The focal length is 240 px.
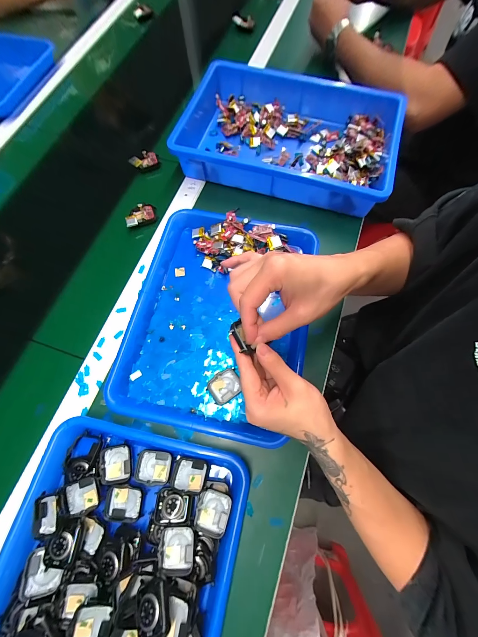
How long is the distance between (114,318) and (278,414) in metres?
0.29

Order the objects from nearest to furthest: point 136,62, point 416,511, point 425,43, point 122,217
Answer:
point 416,511 < point 122,217 < point 136,62 < point 425,43

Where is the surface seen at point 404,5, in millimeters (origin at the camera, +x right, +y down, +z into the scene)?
(387, -728, 610)

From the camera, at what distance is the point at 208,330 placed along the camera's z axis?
1.189ft

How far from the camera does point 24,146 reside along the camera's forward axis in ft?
1.86

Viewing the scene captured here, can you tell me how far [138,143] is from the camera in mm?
1119

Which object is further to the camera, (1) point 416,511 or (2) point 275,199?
(2) point 275,199

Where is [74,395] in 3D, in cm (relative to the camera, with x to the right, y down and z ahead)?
(-23.1, 11.1, 33.8)

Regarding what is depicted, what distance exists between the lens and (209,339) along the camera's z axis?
1.170 feet

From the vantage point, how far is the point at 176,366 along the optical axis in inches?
13.57

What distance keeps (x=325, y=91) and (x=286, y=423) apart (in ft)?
1.97

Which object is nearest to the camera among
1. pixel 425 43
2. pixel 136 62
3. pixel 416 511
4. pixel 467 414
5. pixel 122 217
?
pixel 467 414

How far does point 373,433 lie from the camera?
322mm

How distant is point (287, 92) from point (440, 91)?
0.876ft

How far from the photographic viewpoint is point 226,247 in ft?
1.32

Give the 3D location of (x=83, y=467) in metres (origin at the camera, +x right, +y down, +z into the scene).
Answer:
(-0.191, 0.185, 0.291)

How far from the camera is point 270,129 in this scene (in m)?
0.49

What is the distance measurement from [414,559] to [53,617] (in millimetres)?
365

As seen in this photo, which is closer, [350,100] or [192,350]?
[192,350]

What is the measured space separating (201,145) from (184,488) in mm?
597

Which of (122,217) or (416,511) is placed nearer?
(416,511)

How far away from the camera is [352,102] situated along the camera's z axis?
0.47m

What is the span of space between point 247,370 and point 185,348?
5.71 inches
